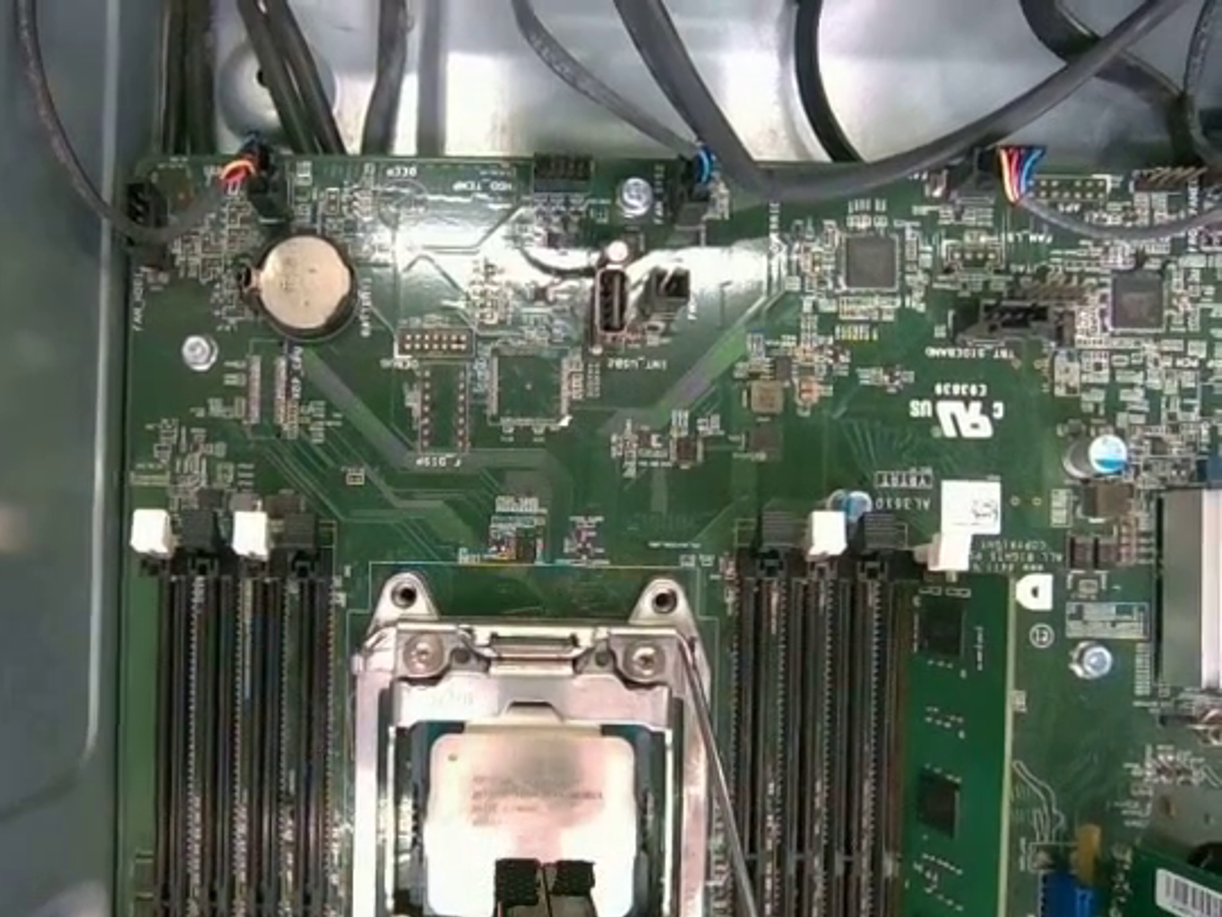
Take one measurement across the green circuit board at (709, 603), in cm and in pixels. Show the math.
Actual span ≈ 22.3 cm
Edges: (125, 601), (1157, 606)
Apparent span = √((1157 - 125)² + (606 - 601)²) = 1032 px
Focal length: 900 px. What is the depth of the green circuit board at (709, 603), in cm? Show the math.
Depth = focal length × actual span / apparent span = 900 × 22.3 / 1032 = 19.4 cm
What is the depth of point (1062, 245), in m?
0.193
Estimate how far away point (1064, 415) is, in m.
0.193
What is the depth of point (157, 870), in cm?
19.2
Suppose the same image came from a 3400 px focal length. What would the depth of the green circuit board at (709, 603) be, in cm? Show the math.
Depth = focal length × actual span / apparent span = 3400 × 22.3 / 1032 = 73.5 cm
